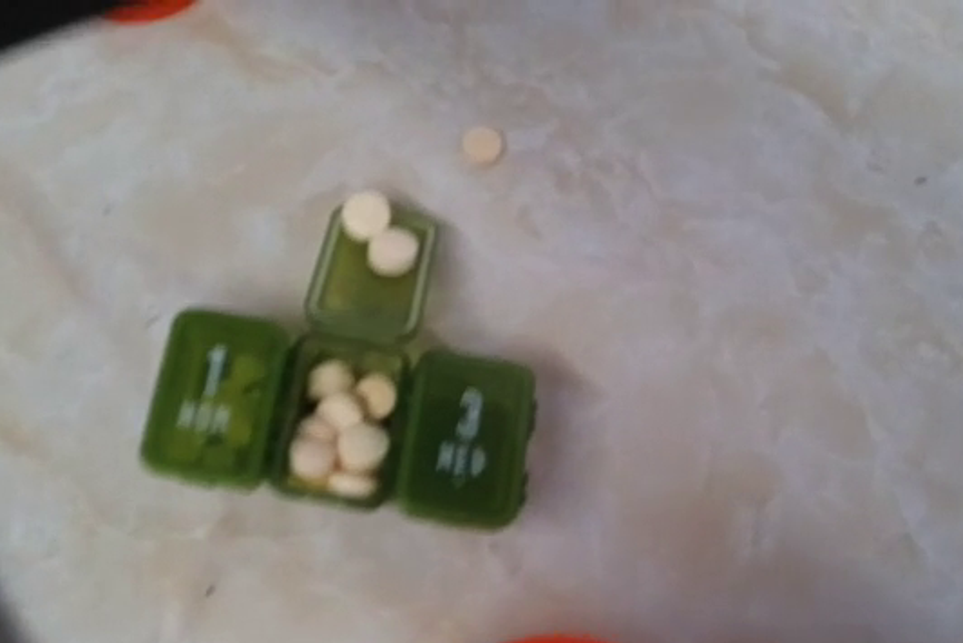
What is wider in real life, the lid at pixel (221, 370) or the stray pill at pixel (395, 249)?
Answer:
the lid
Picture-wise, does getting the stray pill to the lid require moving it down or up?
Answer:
down
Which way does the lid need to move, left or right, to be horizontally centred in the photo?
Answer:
right
